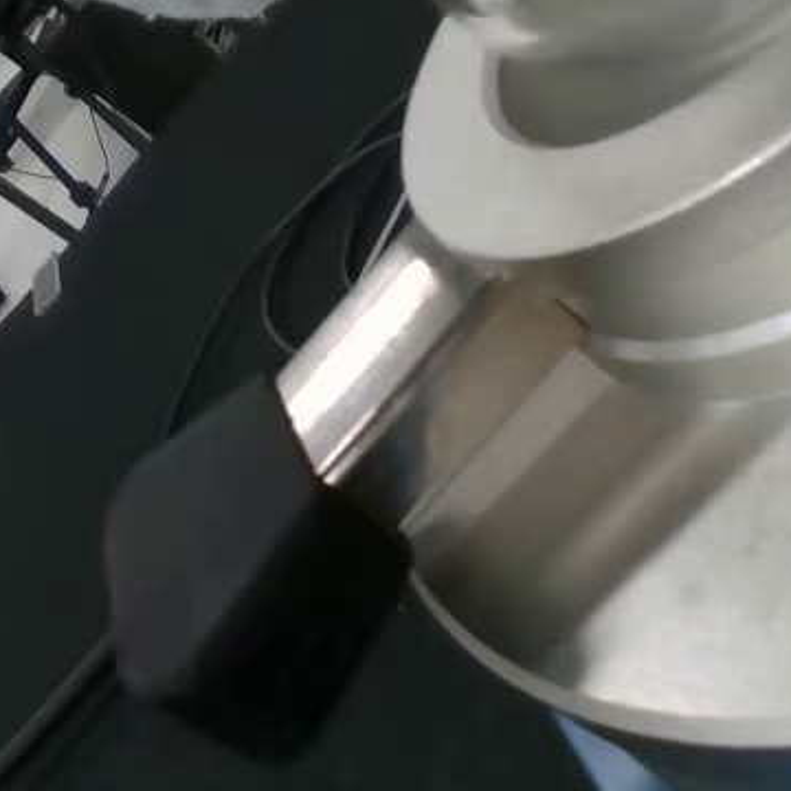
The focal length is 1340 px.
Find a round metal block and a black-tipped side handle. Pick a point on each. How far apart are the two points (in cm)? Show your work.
Round metal block: at (741, 286), depth ≈ 11.9 cm
Black-tipped side handle: at (247, 583), depth ≈ 13.6 cm
Gap in the image plane ≈ 5.3 cm
Depth gap = 13.6 - 11.9 = 1.7 cm
Distance = √(gap in the image plane² + depth gap²) = √(5.3² + 1.7²) = 5.6 cm
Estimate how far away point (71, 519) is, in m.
0.469
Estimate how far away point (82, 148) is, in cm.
285.4
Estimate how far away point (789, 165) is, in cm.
10.9
